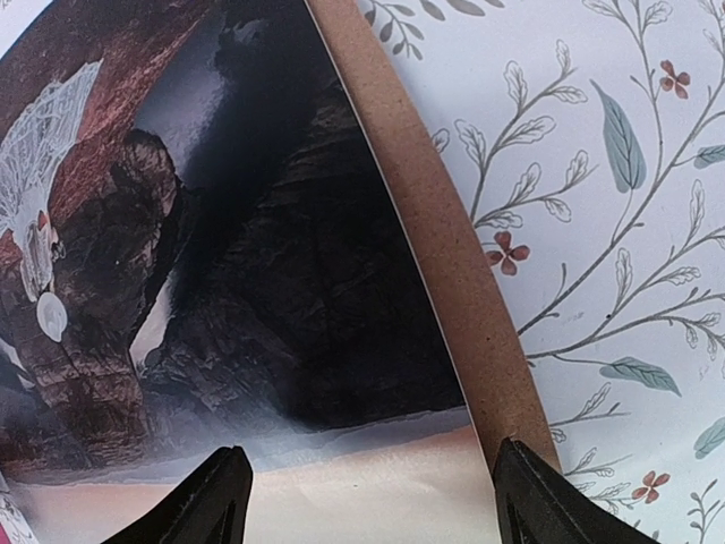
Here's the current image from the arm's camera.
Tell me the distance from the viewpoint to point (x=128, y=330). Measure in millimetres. 122
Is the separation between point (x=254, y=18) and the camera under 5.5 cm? no
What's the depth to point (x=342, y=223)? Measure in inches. 4.1
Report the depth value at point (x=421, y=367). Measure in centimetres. 10.2
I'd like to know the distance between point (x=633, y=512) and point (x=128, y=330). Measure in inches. 7.7
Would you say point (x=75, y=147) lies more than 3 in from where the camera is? yes
